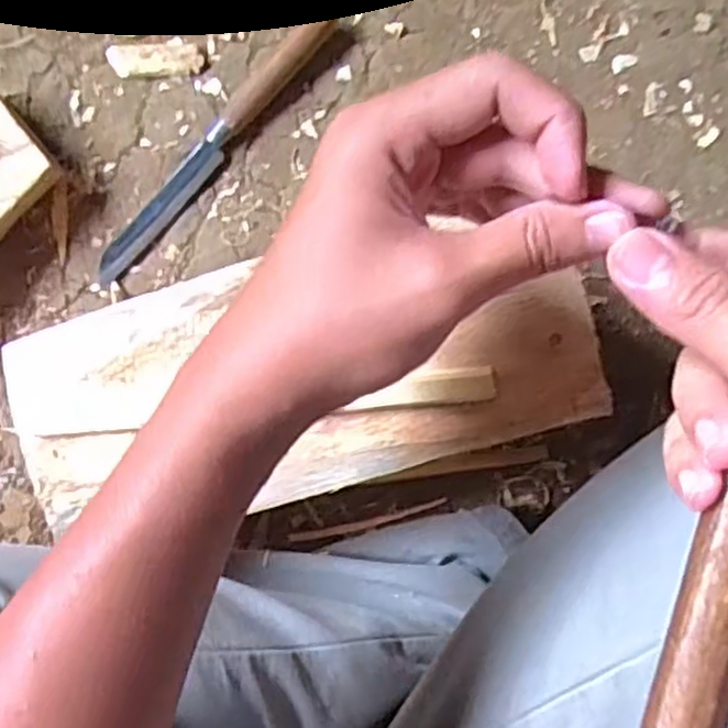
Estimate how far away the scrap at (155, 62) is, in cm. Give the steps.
Endpoints: (107, 62), (205, 58)
Real size: about 6.2 cm
Size in the image = sqrt((205 - 107)^2 + (62 - 58)^2) = 98 px
Focal length: about 780 px
Distance = focal length * real size / size in the image = 780 * 6.2 / 98 = 49.3 cm
